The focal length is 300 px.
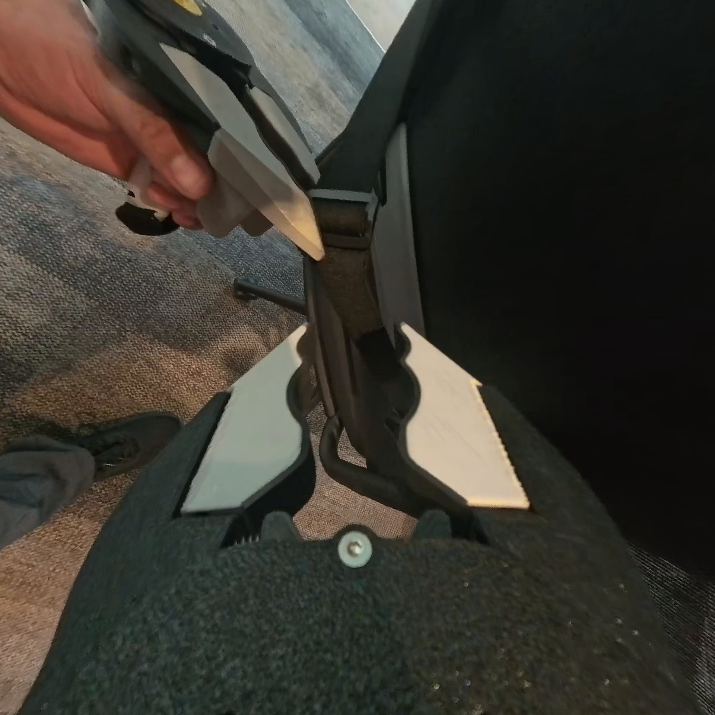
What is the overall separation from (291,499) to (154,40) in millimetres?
179

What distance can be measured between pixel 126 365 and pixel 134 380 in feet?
0.13

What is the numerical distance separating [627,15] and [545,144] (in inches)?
2.25

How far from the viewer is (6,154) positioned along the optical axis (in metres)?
0.61

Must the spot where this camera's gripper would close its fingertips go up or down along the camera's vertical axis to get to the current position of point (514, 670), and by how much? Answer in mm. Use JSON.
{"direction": "down", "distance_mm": 55}

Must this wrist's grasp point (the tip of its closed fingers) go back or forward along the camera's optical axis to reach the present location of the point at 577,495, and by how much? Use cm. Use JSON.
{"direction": "back", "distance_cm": 8.8}

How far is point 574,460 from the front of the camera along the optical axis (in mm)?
189

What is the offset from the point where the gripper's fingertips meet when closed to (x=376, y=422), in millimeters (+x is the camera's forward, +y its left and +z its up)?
(279, -27, -107)

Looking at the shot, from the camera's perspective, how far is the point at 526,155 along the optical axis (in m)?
0.20

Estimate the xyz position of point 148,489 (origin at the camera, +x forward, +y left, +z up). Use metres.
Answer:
(0.065, 0.045, -0.029)

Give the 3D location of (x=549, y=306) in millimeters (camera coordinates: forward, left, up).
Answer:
(205, -131, 35)

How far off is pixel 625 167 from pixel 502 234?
8.6 cm

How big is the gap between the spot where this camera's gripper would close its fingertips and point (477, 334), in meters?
0.16

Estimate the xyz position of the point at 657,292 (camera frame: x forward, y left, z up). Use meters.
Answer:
(0.144, -0.144, 0.031)

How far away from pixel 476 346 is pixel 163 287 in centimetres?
75.6

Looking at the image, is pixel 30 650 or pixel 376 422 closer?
pixel 376 422

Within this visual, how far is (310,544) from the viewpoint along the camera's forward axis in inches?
2.04

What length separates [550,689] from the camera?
0.04 metres

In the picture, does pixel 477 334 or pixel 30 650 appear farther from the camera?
pixel 30 650

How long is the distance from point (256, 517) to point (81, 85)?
19.8cm

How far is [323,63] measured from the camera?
942 millimetres

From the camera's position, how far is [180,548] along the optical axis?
0.06 m

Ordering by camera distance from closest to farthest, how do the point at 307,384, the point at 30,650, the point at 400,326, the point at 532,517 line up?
the point at 532,517, the point at 307,384, the point at 400,326, the point at 30,650

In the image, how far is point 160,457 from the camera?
0.236 ft

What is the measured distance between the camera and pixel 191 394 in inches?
29.73

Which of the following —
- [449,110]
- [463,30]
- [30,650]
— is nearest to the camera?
[463,30]

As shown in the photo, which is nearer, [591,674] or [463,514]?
[591,674]
